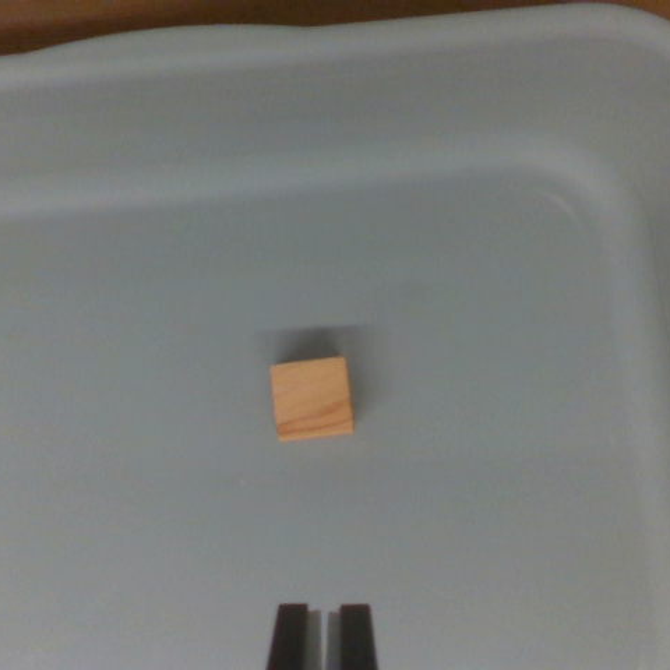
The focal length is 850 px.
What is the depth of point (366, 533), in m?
0.52
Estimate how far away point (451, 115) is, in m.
0.51
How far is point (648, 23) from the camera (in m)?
0.41
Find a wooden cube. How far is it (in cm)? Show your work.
Location: (310, 390)
Opposite edges: (307, 360), (316, 435)
Apparent size = sqrt((316 - 307)^2 + (435 - 360)^2) = 76 px
True size ≈ 4.3 cm
Distance from the camera = focal length * true size / apparent size = 850 * 4.3 / 76 = 48.1 cm
